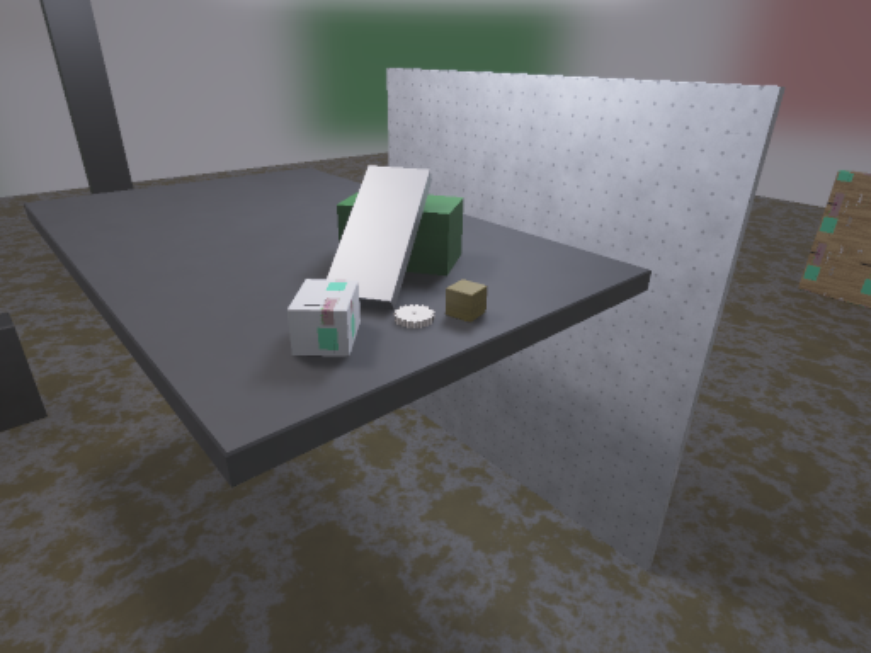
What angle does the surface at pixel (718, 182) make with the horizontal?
90°
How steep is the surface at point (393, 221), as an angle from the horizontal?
34°
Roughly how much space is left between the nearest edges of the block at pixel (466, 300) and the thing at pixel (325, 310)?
8.6 centimetres
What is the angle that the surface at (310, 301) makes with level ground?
1°
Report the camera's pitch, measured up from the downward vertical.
63°
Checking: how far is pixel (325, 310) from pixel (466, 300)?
14.5 centimetres
